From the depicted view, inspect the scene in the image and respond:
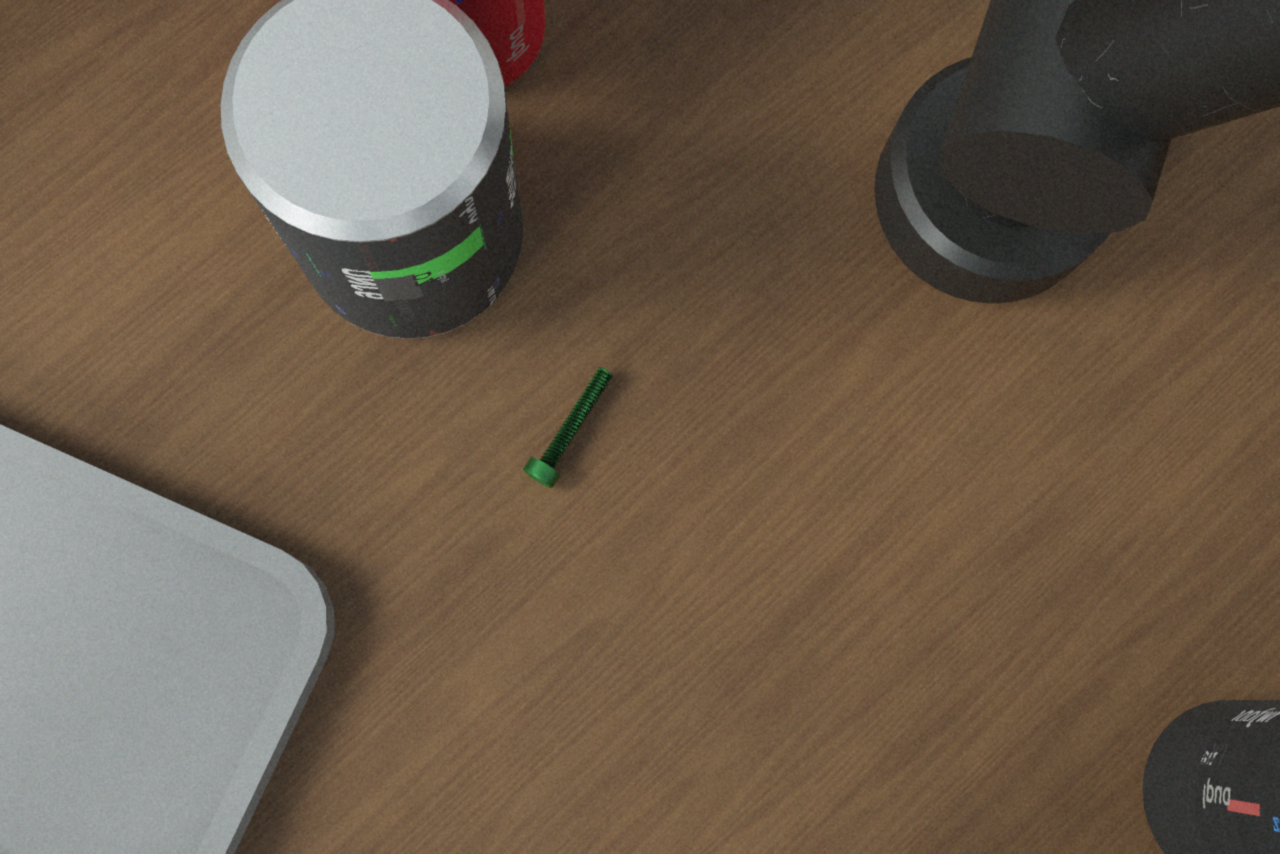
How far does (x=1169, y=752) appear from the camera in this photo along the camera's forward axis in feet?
1.443

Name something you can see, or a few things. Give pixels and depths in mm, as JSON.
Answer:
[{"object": "bolt", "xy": [567, 431], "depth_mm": 459}]

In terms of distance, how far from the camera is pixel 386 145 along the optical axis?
0.367m

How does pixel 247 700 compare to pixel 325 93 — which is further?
pixel 247 700

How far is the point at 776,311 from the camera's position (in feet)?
1.564

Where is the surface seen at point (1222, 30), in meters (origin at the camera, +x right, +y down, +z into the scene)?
(0.131, -0.089, 0.322)

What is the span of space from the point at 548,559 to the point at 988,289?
16.7 cm

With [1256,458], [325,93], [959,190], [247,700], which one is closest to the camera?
[325,93]

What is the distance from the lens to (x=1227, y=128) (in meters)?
0.495

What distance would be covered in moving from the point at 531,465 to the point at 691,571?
0.062 metres

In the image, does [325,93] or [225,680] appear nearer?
[325,93]

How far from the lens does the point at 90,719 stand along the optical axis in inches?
17.38

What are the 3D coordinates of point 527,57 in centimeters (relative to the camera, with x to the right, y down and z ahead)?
(-3.8, -12.3, 47.7)

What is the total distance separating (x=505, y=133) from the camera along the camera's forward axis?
380 millimetres

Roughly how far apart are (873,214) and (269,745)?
0.260 m

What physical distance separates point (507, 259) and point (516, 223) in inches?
0.50

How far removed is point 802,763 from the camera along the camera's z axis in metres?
0.450

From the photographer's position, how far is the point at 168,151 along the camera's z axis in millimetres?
480
